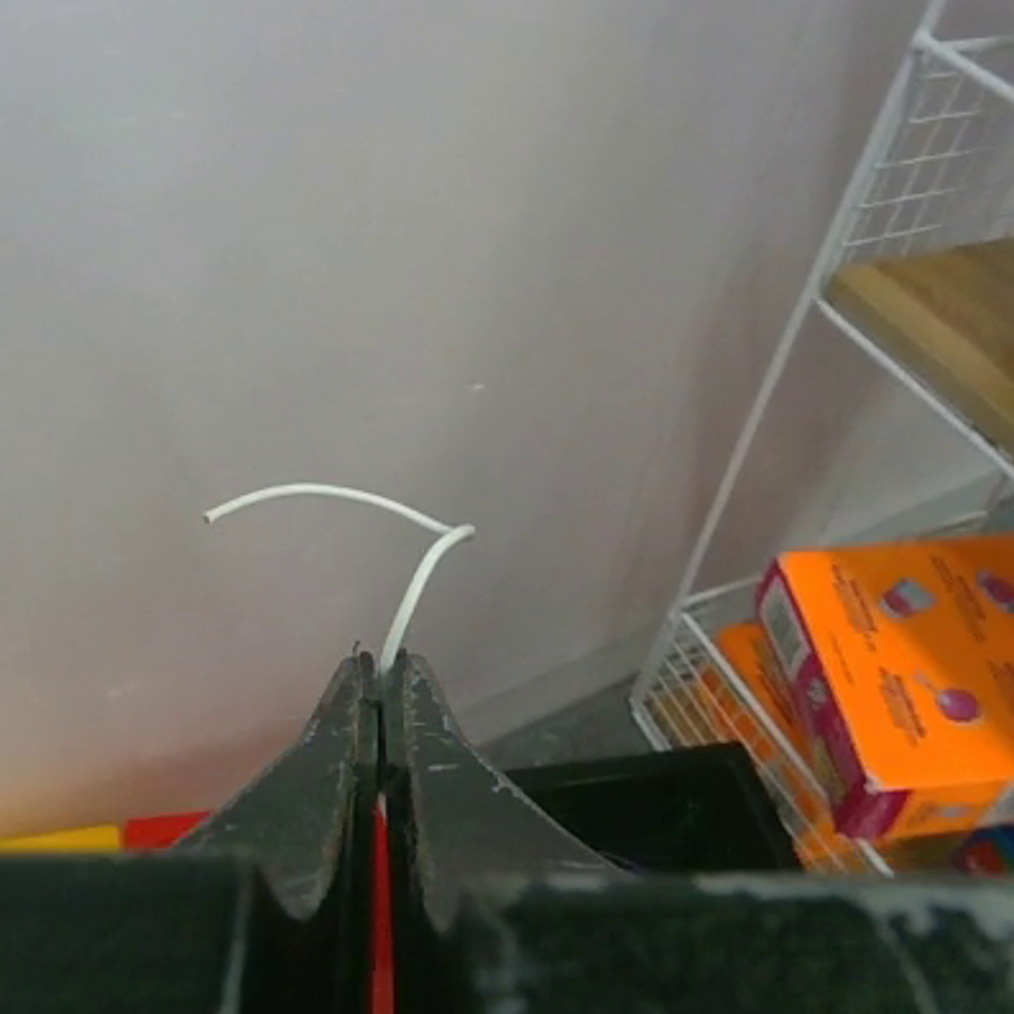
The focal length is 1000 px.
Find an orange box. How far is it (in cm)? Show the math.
Position in the image: (982, 680)
Edges: (969, 537), (998, 821)
Size in pixels = sqrt((998 - 969)^2 + (821 - 537)^2) = 285 px
Physical size ≈ 11.1 cm
Depth = focal length * physical size / size in pixels = 1000 * 11.1 / 285 = 38.9 cm
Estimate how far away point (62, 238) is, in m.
0.23
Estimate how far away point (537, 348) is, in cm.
35.1
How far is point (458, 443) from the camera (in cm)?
36.5
